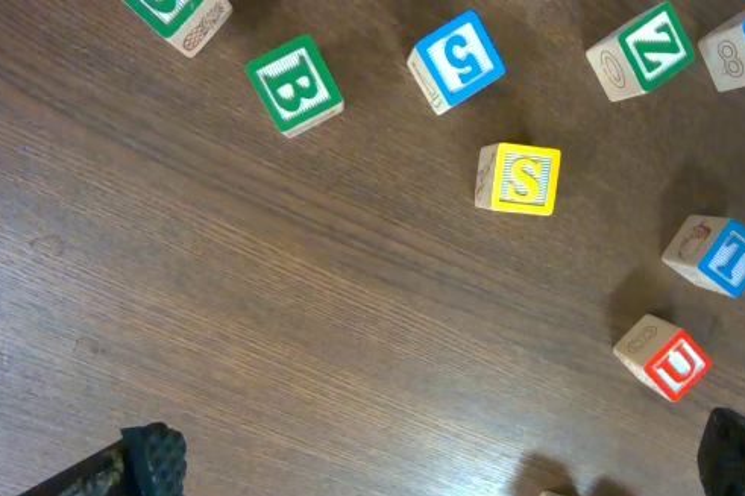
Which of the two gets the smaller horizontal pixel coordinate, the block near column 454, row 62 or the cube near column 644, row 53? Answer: the block
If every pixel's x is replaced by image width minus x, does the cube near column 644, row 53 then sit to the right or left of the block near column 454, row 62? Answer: left
